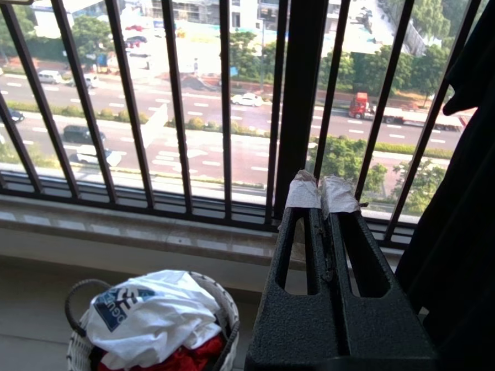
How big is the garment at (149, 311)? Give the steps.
Real size ≈ 19.9 cm
Endpoints: (136, 277), (167, 357)
Size in the image = √((167 - 136)² + (357 - 277)²) = 86 px
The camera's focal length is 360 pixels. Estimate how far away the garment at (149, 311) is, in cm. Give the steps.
Distance from the camera = focal length · real size / size in the image = 360 · 19.9 / 86 = 83.3 cm
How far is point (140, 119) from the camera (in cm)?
99.3
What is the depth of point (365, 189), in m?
1.080
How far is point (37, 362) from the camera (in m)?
1.091
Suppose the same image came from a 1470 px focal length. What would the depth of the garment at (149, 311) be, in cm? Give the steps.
Distance from the camera = focal length · real size / size in the image = 1470 · 19.9 / 86 = 340.2 cm
